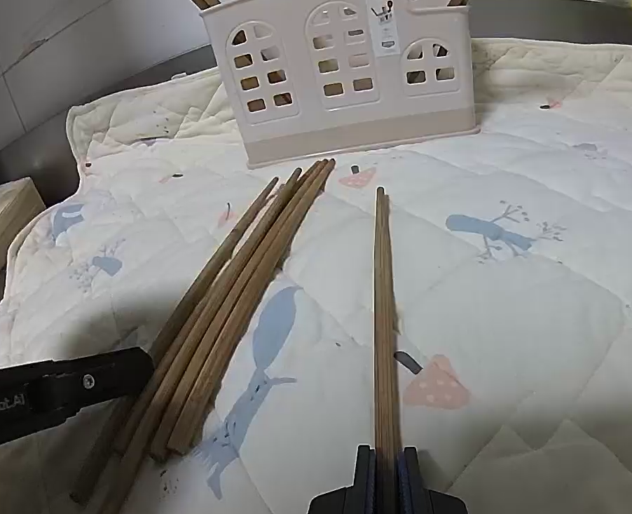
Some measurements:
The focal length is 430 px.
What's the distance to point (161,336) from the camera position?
19.7 centimeters or so.
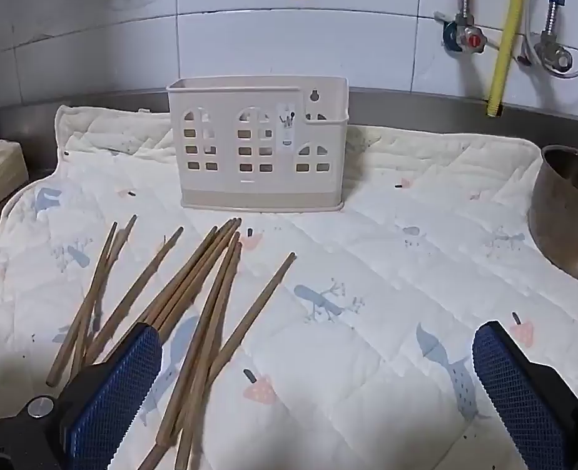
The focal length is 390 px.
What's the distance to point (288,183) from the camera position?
42.5 centimeters or so.
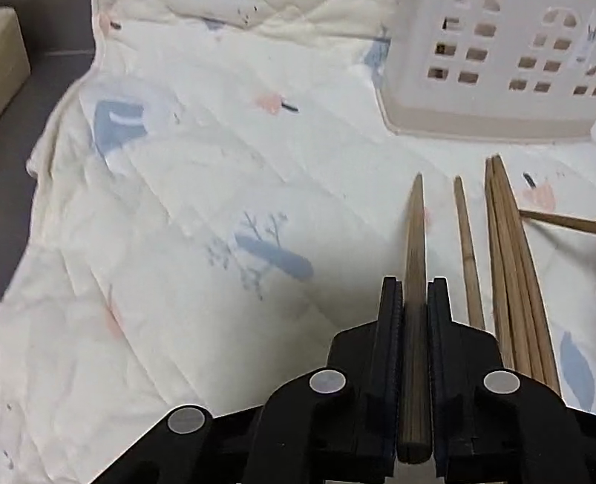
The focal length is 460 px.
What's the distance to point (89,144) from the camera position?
28.3 centimeters or so.
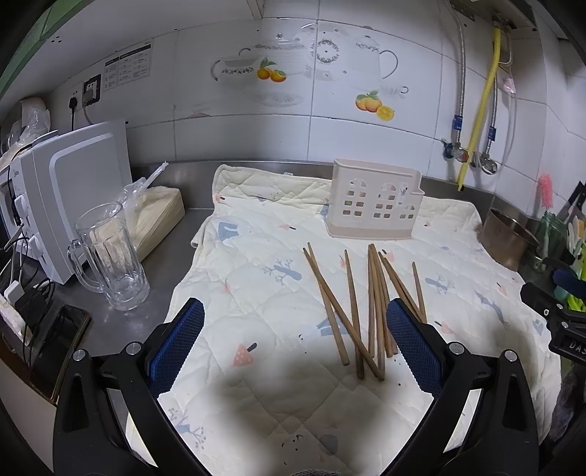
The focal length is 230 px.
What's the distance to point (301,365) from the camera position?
21.0 centimeters or so.
